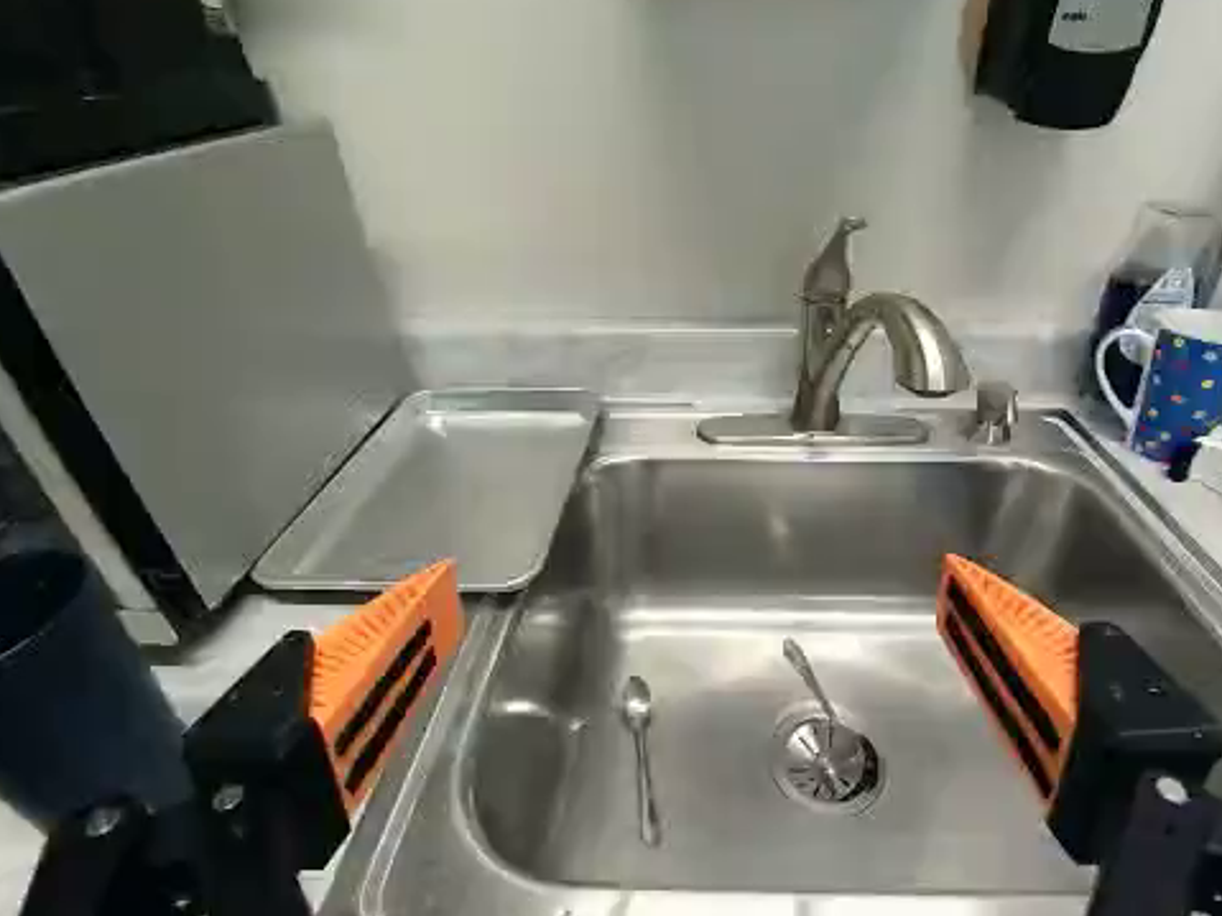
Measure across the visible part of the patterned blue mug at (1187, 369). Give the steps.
Physical size ≈ 11.8 cm
Edge pixels: (1160, 315), (1214, 422)
Apparent size = √((1214 - 1160)² + (422 - 315)²) = 120 px
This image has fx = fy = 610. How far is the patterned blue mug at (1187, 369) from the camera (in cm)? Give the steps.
Distance = focal length · physical size / apparent size = 610 · 11.8 / 120 = 60.0 cm
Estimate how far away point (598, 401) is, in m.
0.716
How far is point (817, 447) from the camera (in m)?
0.669
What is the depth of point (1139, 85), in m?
0.602
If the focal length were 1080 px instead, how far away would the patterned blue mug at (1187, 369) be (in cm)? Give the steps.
Distance = focal length · physical size / apparent size = 1080 · 11.8 / 120 = 106.2 cm
